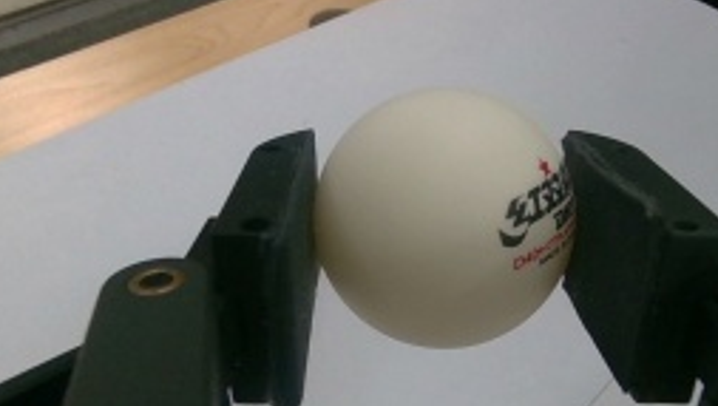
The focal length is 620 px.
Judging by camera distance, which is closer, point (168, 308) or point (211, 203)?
point (168, 308)

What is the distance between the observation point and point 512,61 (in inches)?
17.42

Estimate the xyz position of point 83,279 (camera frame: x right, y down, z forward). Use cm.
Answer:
(-12.6, 3.6, 29.0)

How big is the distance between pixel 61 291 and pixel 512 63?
1.049ft

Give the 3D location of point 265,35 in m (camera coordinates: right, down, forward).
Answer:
(-0.071, -0.129, 0.489)

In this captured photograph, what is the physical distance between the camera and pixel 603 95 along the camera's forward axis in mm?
419

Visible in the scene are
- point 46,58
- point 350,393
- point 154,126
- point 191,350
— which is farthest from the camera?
point 46,58

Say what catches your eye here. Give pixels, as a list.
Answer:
- white table tennis ball (444, 220)

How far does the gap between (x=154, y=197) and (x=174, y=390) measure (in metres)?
0.285

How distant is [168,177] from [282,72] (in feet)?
0.383

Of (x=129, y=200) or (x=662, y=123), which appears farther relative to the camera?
(x=662, y=123)

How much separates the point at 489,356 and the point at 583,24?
0.325 metres

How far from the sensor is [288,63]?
424 millimetres

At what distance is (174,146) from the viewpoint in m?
0.360

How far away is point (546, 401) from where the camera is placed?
10.04 inches

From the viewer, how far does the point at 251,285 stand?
8.0cm

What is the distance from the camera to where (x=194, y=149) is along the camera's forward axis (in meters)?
0.359

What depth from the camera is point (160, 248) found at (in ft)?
1.000
